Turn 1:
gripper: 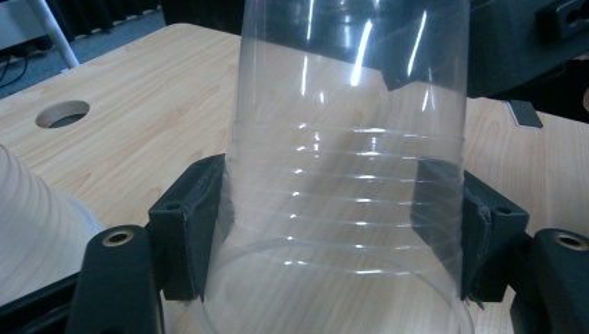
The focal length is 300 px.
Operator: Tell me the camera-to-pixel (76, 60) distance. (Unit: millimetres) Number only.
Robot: 1438
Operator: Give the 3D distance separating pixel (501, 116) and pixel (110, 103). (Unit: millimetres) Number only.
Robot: 415
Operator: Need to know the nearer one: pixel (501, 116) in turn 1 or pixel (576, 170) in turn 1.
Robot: pixel (576, 170) in turn 1
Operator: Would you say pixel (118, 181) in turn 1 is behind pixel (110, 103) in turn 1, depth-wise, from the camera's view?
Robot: Nope
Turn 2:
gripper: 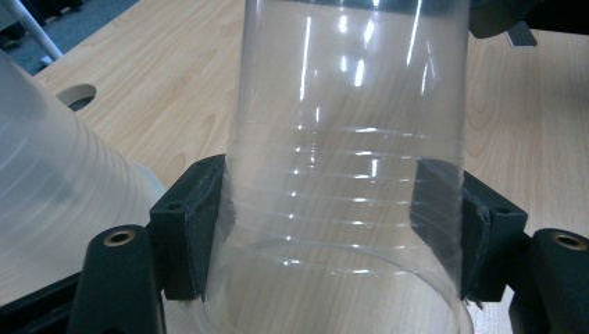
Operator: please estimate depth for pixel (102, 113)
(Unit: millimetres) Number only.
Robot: 304
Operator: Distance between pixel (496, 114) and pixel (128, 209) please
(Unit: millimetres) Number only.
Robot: 280
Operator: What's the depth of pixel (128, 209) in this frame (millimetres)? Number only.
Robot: 104
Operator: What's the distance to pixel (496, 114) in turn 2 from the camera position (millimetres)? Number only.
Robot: 254
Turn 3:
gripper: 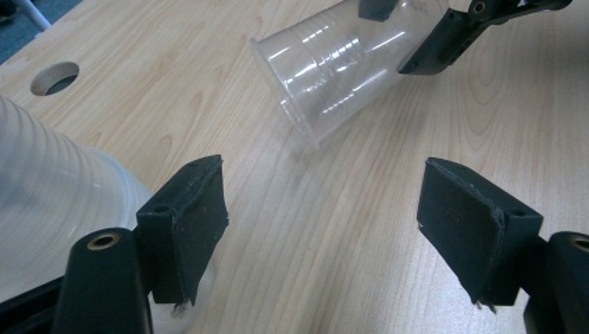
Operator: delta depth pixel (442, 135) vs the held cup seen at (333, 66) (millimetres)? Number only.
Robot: 50
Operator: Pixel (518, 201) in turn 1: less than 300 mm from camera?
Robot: Yep
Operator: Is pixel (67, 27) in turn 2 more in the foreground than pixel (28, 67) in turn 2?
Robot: Nope
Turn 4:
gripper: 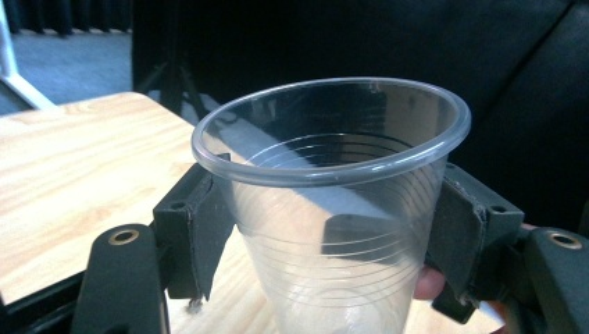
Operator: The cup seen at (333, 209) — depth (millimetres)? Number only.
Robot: 67
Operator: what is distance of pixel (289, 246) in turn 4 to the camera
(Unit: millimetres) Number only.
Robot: 76
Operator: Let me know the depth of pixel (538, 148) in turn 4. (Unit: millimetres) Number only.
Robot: 835
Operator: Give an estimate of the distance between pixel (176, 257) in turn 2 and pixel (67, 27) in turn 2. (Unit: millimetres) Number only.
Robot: 2278
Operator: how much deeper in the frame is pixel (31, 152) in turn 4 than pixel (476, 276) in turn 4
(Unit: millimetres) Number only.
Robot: 241
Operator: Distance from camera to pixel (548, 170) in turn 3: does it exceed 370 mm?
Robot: Nope
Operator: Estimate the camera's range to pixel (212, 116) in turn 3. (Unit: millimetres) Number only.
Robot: 253
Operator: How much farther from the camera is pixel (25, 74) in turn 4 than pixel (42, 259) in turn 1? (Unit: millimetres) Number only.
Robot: 1346
